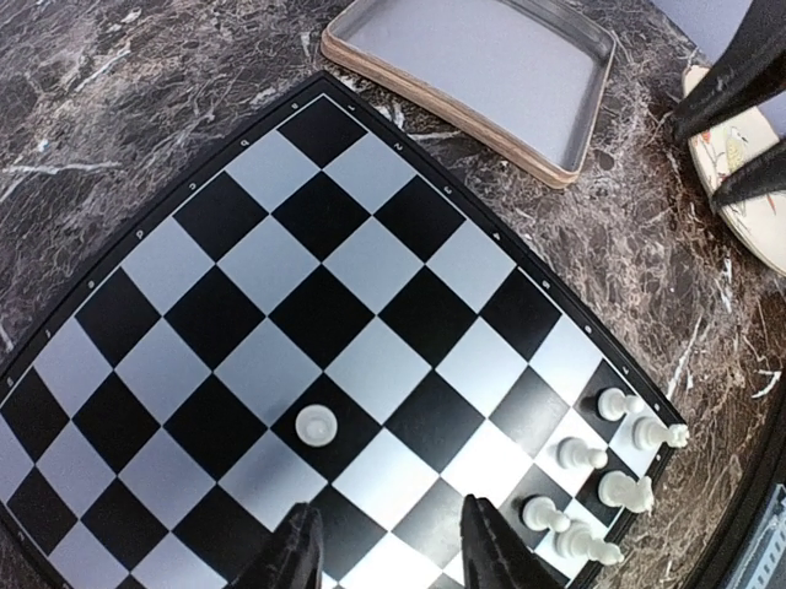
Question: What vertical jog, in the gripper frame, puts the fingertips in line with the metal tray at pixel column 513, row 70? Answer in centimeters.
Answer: up 12.5

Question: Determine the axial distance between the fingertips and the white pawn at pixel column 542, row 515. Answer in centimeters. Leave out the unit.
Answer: 4.3

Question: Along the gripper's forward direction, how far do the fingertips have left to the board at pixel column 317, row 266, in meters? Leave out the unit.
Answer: 0.101

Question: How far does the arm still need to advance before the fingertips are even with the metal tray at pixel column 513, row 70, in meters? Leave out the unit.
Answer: 0.219

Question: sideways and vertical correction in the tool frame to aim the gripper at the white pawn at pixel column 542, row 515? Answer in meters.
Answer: right 0.067 and down 0.065

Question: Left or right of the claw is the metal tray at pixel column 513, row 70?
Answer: right

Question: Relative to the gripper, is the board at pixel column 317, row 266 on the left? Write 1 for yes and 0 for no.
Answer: 1

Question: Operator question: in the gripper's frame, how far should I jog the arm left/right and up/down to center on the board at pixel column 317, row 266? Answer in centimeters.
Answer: left 3.0 and up 2.8

